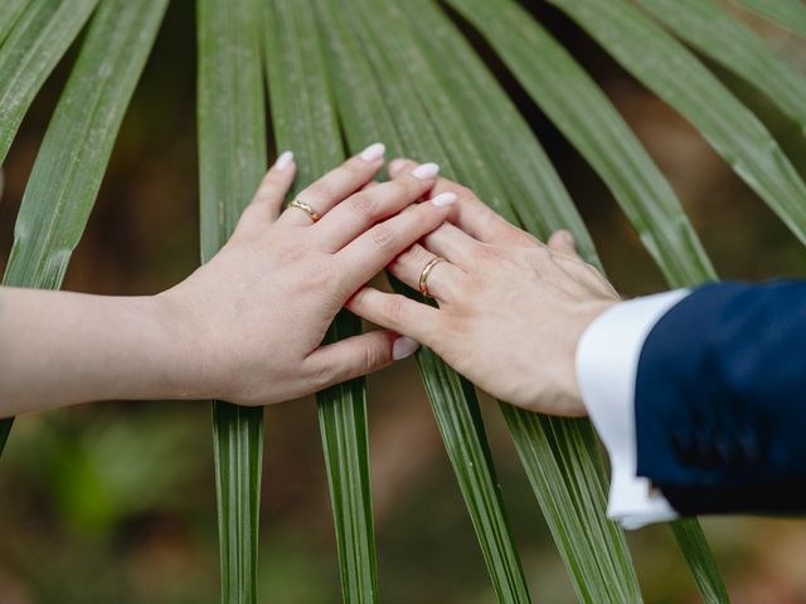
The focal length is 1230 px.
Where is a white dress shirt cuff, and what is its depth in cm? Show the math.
Location: (617, 400)
Opposite edges: (617, 305), (627, 526)
Apparent size = √((627 - 617)² + (526 - 305)²) = 221 px
Physical size ≈ 11.0 cm
Depth = focal length · physical size / apparent size = 1230 · 11.0 / 221 = 61.2 cm
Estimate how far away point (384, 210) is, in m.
0.70
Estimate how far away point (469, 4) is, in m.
0.77
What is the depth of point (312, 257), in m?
0.67
